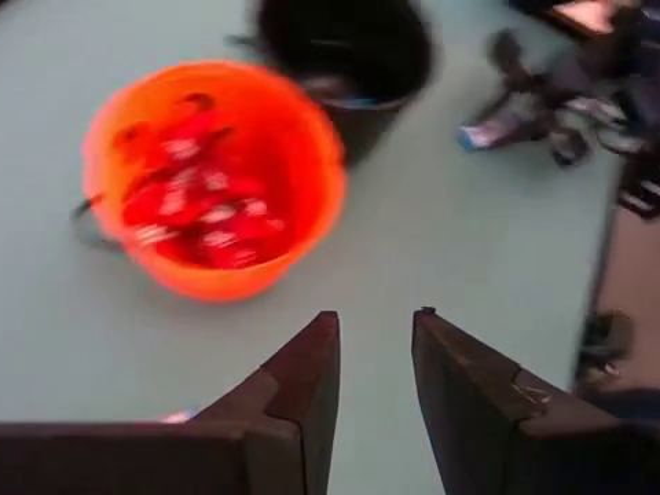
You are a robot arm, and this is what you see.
camera-to-orange bucket located at x=212, y=179 distance - 397 millimetres.
